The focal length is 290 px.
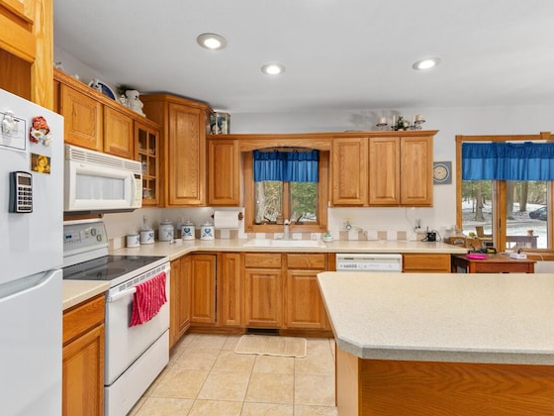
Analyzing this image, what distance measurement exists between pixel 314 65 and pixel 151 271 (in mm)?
2029

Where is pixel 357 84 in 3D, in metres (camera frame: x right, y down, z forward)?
(0.76, -1.16, 2.75)

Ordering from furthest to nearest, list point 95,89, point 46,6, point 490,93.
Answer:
point 490,93, point 95,89, point 46,6

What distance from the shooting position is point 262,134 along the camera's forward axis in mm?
3200

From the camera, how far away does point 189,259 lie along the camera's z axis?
282 centimetres

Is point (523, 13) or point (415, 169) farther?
point (415, 169)

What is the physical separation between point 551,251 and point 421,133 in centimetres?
209

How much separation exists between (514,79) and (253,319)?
3315 mm

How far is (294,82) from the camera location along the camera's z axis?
2690 millimetres

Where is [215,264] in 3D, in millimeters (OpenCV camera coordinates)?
(-620, 569, 2885)

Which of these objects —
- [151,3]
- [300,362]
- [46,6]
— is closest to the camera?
[46,6]

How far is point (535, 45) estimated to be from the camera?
2.10 metres

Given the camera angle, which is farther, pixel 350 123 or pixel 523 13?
pixel 350 123

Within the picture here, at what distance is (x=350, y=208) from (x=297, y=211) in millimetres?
634

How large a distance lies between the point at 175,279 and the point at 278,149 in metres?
1.80

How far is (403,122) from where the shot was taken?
319 centimetres

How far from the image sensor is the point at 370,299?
1.26 meters

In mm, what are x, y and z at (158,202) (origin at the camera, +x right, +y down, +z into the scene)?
(-1192, -54, 2889)

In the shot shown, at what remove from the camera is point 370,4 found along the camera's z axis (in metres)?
1.65

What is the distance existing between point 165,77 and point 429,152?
8.96ft

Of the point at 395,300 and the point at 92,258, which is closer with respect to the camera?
the point at 395,300

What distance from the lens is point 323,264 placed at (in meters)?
2.85

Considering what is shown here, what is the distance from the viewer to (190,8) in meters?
1.67
